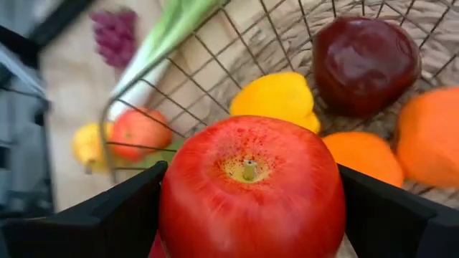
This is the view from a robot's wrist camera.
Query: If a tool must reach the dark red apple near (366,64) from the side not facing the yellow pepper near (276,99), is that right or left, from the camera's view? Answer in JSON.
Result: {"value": "right"}
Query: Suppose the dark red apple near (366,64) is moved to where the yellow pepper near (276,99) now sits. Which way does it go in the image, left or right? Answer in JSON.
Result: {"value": "left"}
